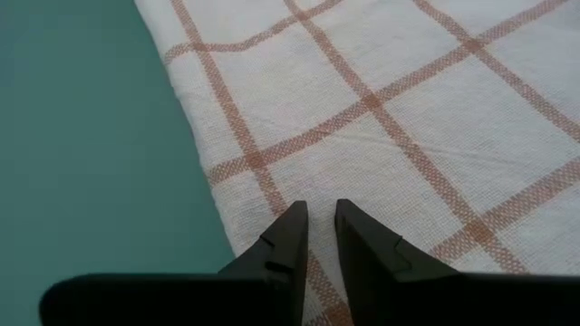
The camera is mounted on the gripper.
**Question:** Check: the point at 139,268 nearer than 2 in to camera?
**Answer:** no

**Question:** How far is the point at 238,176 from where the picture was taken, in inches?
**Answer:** I'd say 4.3 in.

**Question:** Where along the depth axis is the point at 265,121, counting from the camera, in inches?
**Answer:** Maybe 4.6 in.

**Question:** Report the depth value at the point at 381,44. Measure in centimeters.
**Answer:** Roughly 12.3 cm.

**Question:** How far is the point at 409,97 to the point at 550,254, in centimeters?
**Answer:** It's about 6.7 cm.

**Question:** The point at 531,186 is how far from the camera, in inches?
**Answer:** The camera is 3.7 in from the point at 531,186.

